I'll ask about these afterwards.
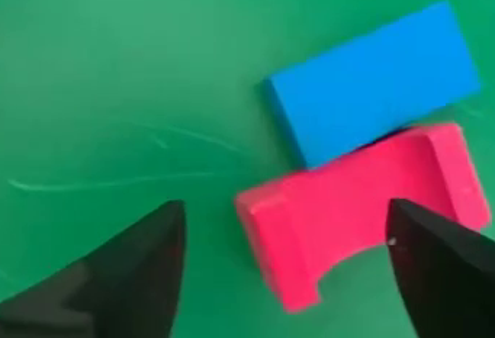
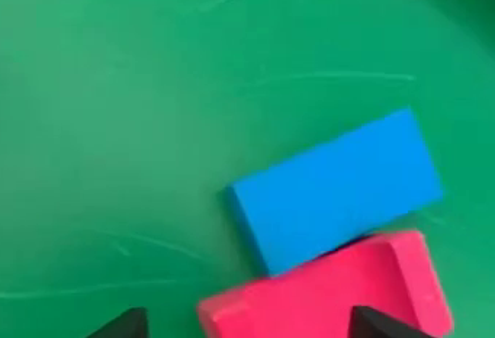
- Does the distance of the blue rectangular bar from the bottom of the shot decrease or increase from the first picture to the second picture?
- decrease
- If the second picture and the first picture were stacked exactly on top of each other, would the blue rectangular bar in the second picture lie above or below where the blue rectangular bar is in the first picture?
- below
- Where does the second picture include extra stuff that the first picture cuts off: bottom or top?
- top
